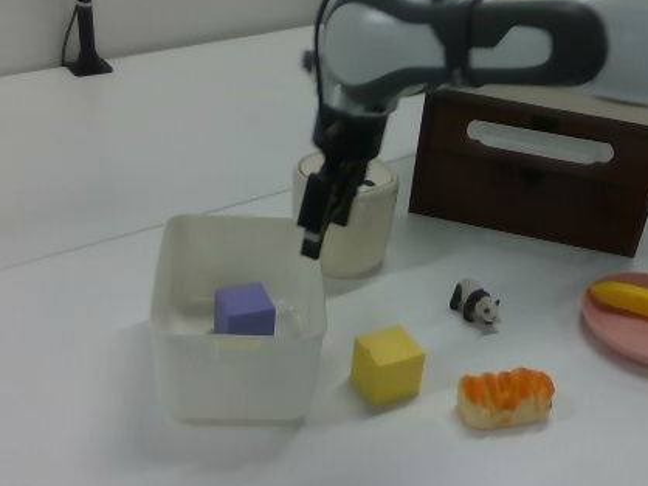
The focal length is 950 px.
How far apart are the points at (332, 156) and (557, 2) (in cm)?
33.6
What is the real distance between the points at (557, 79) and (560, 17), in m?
0.04
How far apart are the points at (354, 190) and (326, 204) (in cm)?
11.1
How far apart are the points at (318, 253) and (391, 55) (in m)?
0.30
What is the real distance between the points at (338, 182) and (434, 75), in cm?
24.9
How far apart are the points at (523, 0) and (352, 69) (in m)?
0.15
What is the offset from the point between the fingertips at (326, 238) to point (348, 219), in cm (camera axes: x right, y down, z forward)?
2.4, -2.2, 3.1
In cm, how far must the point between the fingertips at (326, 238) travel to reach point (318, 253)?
5.0
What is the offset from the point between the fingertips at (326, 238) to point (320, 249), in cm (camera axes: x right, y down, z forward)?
-0.6, 1.2, -4.9
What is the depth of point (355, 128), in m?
0.95
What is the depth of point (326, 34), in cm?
80.0
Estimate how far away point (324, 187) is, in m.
0.95
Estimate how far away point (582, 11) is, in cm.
67.7
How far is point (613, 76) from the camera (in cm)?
68.8
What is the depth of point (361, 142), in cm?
95.9
